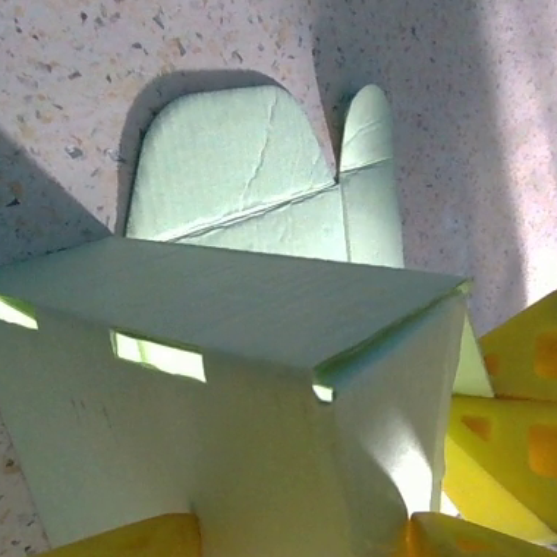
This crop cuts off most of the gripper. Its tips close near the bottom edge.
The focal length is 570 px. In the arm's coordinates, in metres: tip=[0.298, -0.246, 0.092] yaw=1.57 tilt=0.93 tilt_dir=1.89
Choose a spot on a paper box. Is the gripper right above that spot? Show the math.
Paper box: at (260, 393)
Spot straight below the gripper: (299, 543)
Gap right in the image ≈ -0.017 m
Gap up in the image ≈ 0.031 m
Image right, in the arm's axes = (cos(yaw), sin(yaw)) = (cos(1.57), sin(1.57)) = (0.001, 1.000)
Image up, in the arm's axes = (-sin(yaw), cos(yaw)) = (-1.000, 0.001)
Move = gap right * image right + gap up * image up = -0.017 * (0.001, 1.000) + 0.031 * (-1.000, 0.001) = (-0.031, -0.017) m
Goal = tip + move = (0.298, -0.246) + (-0.031, -0.017) = (0.267, -0.263) m
Distance to move = sqrt((-0.031)^2 + (-0.017)^2) = 0.035 m
Lined up (within 0.02 m)? 0.035 >= 0.02, so no
